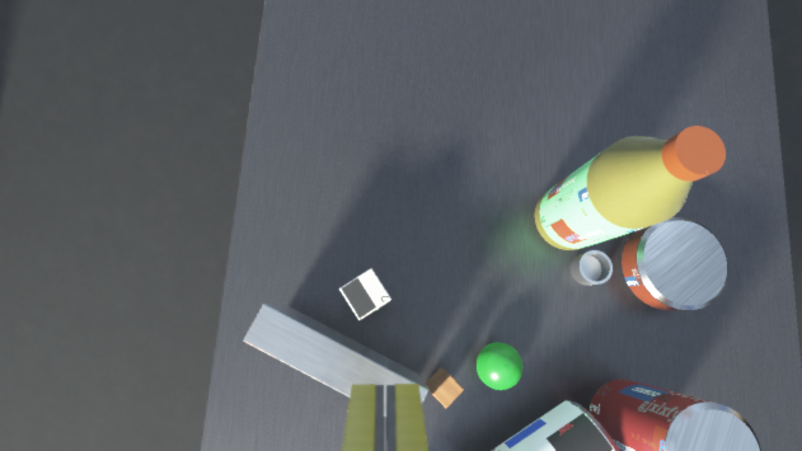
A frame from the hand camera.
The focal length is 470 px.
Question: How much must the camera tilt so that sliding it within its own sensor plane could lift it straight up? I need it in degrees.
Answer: About 79 degrees

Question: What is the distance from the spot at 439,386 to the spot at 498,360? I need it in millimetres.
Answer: About 60 mm

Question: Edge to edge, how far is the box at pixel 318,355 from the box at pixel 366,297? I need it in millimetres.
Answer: About 20 mm

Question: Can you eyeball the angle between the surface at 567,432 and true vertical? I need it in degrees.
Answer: About 41 degrees

